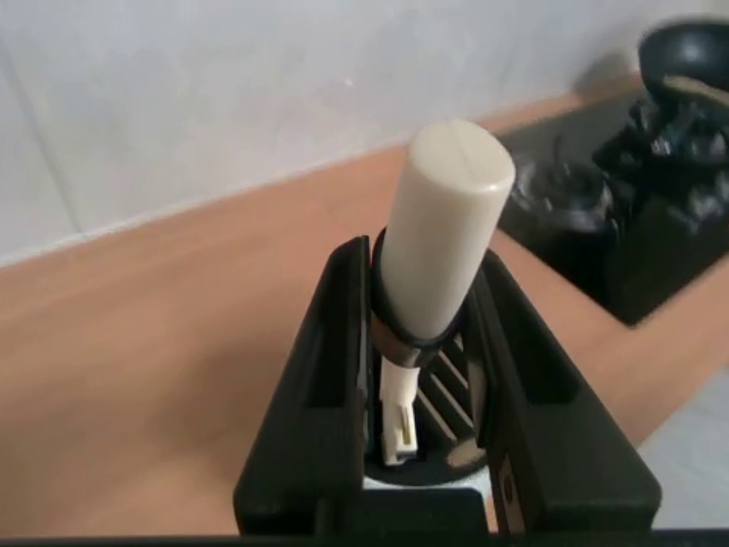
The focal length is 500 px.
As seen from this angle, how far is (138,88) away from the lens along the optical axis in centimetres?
56.9

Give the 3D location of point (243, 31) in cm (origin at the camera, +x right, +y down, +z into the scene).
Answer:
(-14.4, -28.8, 59.0)

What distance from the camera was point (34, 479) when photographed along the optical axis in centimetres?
41.9

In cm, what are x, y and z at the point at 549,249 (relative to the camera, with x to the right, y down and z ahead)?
(22.0, -2.8, 58.4)

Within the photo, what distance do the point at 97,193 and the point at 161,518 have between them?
16.26 inches

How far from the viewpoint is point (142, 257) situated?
2.073ft

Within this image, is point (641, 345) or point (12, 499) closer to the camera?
point (12, 499)

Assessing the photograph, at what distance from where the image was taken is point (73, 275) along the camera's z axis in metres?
0.596

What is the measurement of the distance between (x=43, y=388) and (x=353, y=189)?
1.609 ft

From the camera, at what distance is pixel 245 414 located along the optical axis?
1.583ft

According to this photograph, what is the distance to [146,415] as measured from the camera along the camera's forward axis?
47.2cm

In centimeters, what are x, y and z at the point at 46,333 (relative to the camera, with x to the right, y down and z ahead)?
(-34.1, 6.4, 53.1)

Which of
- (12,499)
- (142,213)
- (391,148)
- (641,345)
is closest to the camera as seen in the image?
(12,499)

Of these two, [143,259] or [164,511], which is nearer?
[164,511]

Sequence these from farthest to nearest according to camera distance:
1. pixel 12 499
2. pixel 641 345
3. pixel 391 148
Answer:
pixel 391 148
pixel 641 345
pixel 12 499

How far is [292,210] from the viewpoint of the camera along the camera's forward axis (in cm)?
73.2

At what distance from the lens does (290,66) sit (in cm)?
65.7

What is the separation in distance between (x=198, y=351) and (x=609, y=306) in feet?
1.536

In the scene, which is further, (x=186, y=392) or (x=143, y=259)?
(x=143, y=259)

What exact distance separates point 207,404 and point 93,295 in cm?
21.2

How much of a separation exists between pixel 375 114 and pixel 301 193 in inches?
6.78

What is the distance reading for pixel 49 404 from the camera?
471 mm

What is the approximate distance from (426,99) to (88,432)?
0.637m
